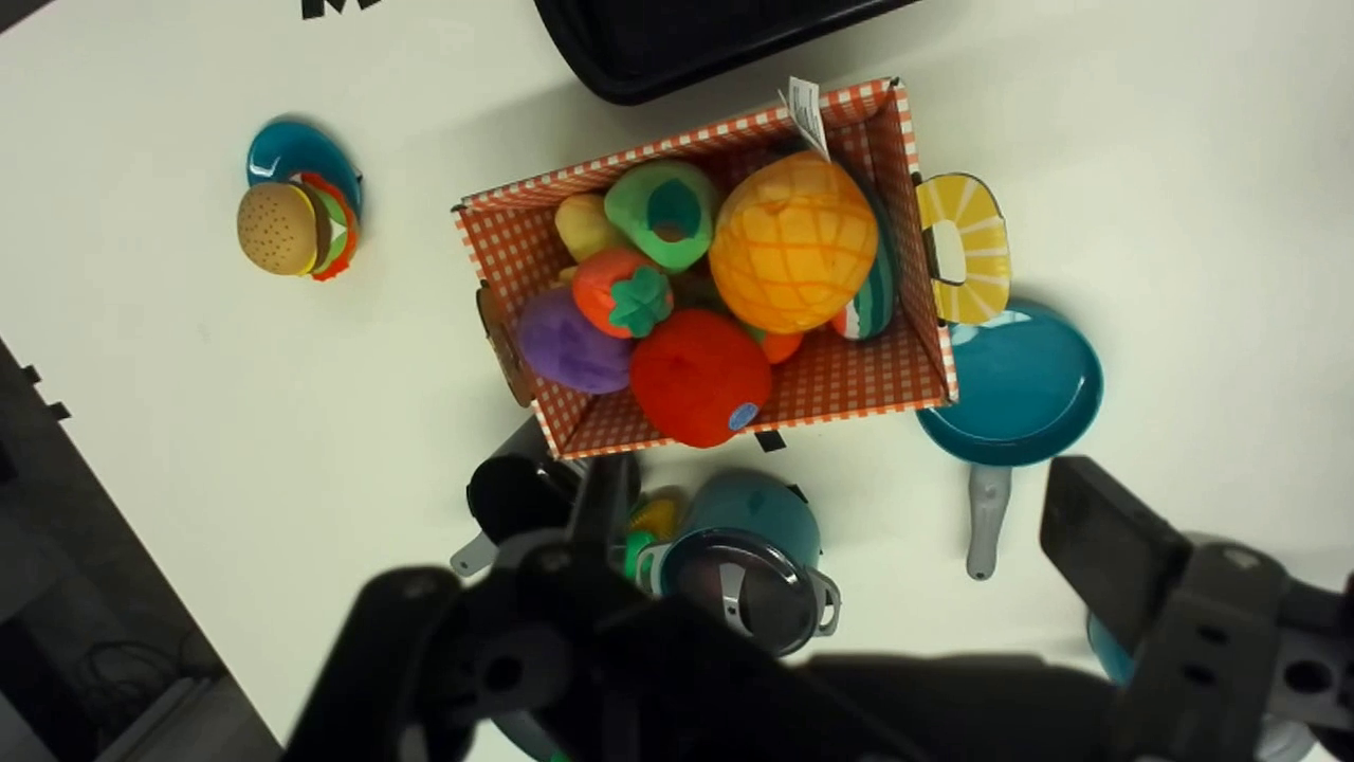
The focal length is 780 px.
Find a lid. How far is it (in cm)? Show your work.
Location: (726, 569)
Edge pixels: (678, 542), (816, 624)
Size in pixels = √((816 − 678)² + (624 − 542)²) = 161 px
Real size ≈ 11.1 cm
Depth = focal length × real size ÷ size in pixels = 780 × 11.1 ÷ 161 = 53.8 cm
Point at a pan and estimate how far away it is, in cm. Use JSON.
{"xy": [1027, 363], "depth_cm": 51.0}
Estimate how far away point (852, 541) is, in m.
0.61
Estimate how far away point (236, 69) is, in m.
0.57
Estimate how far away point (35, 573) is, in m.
2.17
